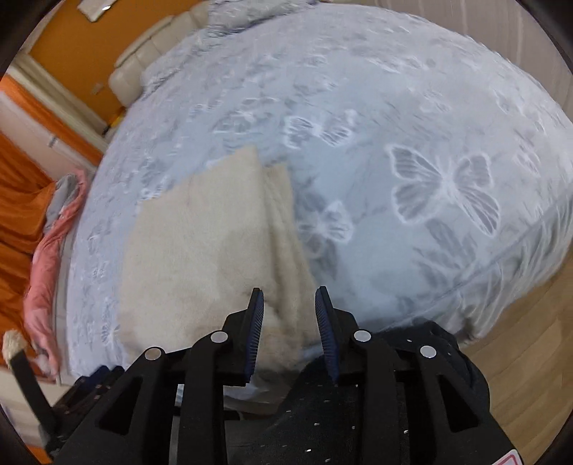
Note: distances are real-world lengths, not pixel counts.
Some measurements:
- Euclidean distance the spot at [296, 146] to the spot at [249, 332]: 281mm
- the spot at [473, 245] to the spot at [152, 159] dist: 709mm
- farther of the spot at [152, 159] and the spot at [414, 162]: the spot at [152, 159]
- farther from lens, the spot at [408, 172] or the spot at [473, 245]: the spot at [408, 172]
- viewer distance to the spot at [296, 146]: 302mm
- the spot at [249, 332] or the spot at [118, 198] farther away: the spot at [118, 198]
